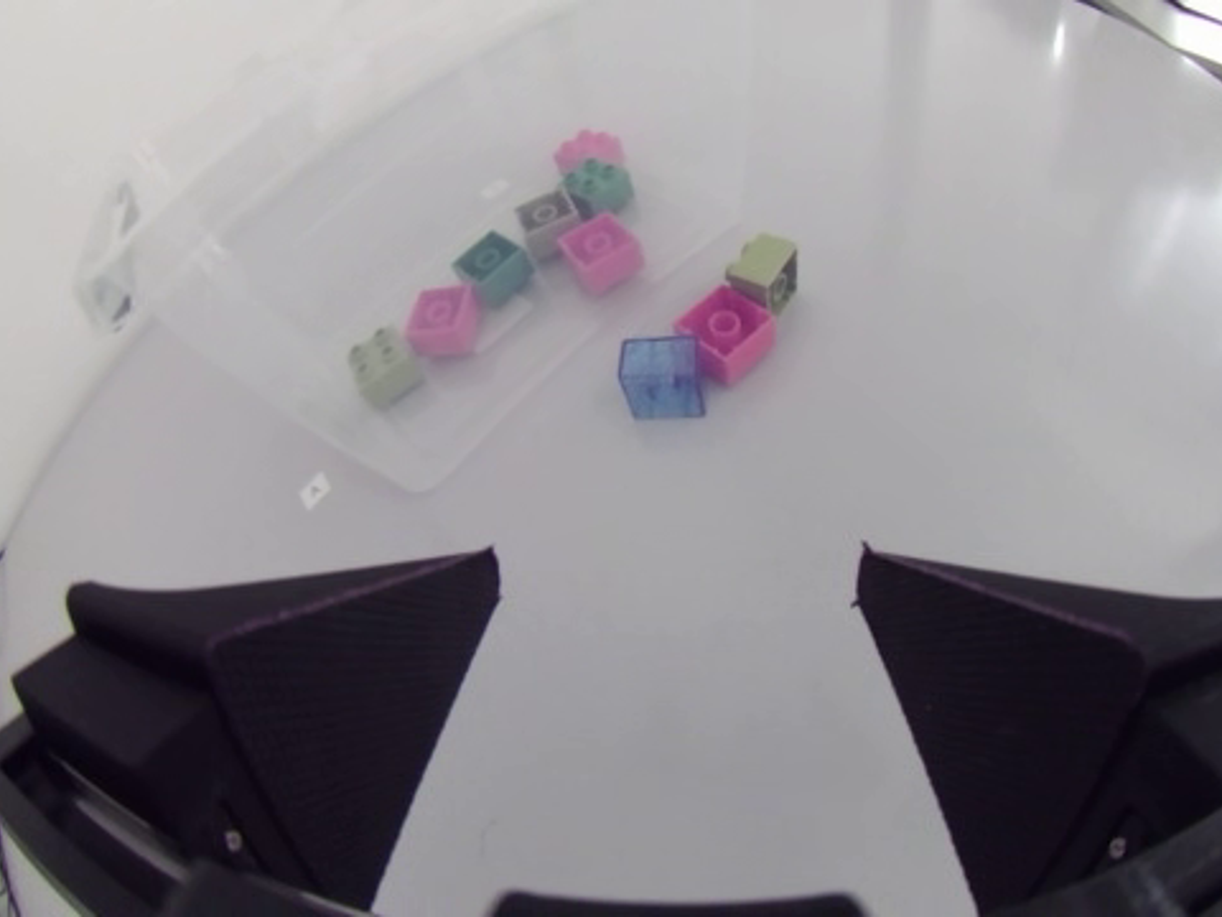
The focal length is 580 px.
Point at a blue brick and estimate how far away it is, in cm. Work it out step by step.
Location: (660, 375)
Opposite edges: (619, 378), (703, 378)
Size in the image = 703 - 619 = 84 px
Real size: about 3.3 cm
Depth = focal length * real size / size in the image = 580 * 3.3 / 84 = 22.8 cm
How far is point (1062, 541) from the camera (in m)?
0.190
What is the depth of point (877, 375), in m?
0.243
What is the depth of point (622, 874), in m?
0.153
